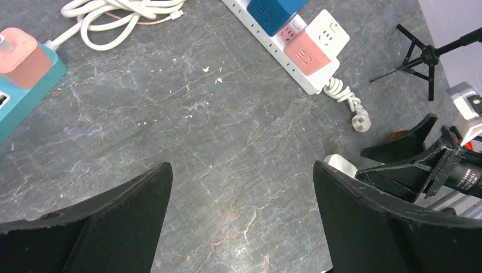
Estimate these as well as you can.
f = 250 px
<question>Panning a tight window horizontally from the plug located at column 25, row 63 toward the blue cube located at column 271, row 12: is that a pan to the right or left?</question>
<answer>right</answer>
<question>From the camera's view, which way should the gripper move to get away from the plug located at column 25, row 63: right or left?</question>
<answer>right</answer>
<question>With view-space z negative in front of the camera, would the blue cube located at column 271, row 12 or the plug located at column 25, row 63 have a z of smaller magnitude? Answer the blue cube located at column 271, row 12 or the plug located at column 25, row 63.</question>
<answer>the plug</answer>
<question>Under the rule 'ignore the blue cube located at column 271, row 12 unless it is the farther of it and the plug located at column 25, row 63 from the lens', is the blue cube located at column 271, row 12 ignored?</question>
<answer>no</answer>
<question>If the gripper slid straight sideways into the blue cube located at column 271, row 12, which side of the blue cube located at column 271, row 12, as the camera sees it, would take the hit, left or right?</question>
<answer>left</answer>
